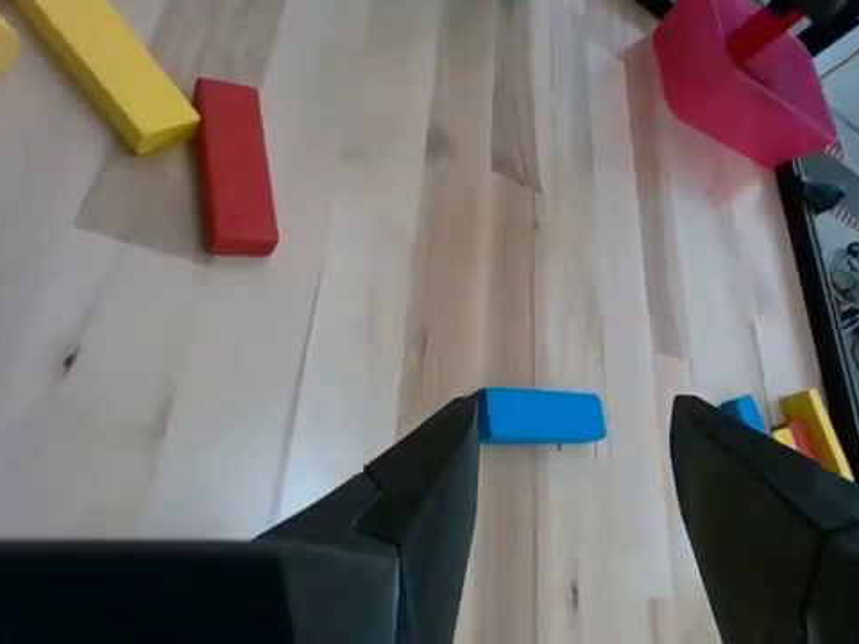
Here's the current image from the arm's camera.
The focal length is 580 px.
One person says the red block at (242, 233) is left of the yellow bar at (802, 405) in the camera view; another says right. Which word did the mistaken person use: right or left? right
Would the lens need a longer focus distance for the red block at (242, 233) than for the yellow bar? no
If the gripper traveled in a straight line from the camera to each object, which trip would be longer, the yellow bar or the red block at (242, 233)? the yellow bar
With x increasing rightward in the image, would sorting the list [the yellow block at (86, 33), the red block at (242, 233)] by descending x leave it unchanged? no
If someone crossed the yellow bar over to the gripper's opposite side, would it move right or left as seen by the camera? left
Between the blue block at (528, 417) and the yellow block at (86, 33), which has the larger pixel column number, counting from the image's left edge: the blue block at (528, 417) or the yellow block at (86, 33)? the blue block
